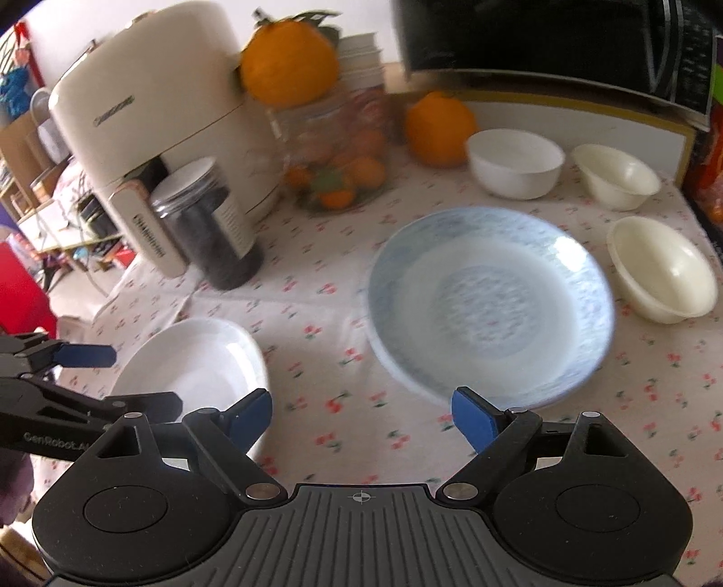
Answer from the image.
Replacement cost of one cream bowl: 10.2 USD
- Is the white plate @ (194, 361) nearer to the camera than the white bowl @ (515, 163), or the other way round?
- The white plate, by the look of it.
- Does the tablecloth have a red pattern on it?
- Yes, the tablecloth has small red motifs printed on it.
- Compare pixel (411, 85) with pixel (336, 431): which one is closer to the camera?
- Pixel (336, 431) is nearer the lens.
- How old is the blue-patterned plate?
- The photo can't show how old the plate is.
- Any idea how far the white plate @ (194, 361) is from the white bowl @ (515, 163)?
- It's about 39.9 cm.
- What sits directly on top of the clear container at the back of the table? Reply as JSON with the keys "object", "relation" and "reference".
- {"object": "large orange fruit", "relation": "on", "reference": "clear container"}
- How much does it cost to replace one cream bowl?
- 10.2 USD
